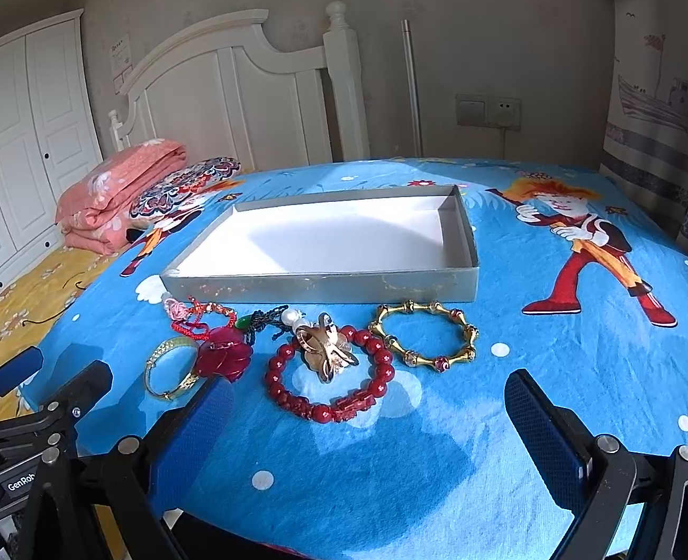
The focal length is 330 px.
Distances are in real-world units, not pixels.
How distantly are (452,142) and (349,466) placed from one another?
2.865 feet

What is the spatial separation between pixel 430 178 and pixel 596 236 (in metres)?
0.27

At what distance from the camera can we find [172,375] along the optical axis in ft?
0.75

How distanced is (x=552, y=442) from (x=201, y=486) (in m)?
0.18

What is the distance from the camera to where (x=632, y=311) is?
19.0 cm

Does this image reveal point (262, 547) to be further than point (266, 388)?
No

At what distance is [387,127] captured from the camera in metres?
0.88

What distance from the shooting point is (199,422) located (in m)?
0.08

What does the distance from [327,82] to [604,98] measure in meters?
0.78

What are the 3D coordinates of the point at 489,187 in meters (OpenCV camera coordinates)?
(0.207, -0.134, 0.423)

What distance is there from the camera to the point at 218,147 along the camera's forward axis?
3.769 feet

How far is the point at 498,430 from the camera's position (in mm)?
151

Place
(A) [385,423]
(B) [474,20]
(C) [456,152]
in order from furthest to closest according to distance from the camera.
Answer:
(C) [456,152], (B) [474,20], (A) [385,423]

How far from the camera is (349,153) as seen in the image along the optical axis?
91.7 cm

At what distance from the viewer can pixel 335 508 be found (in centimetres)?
13.4

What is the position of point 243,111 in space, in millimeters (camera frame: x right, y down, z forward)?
(-363, -591, 1008)

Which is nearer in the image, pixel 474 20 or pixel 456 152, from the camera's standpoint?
pixel 474 20
